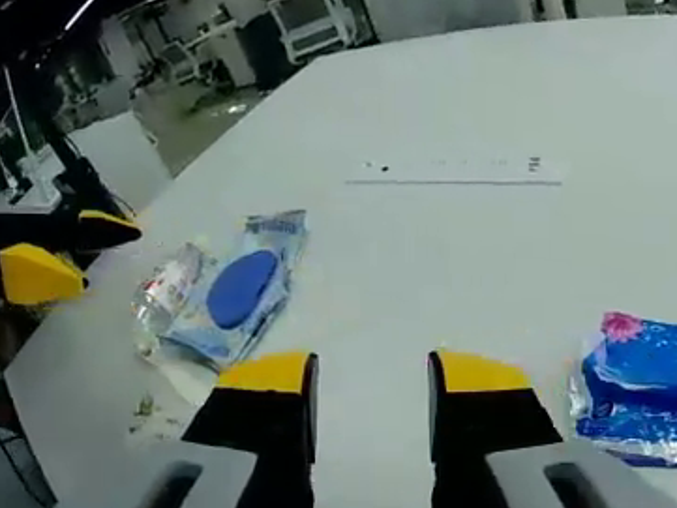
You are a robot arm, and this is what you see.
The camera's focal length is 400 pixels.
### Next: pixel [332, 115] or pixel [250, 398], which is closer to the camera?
pixel [250, 398]

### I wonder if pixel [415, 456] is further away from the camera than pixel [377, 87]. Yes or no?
no

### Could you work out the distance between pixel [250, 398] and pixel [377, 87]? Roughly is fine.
765 millimeters

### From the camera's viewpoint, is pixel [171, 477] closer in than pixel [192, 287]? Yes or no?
yes

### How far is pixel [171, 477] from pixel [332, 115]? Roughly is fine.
736 millimeters

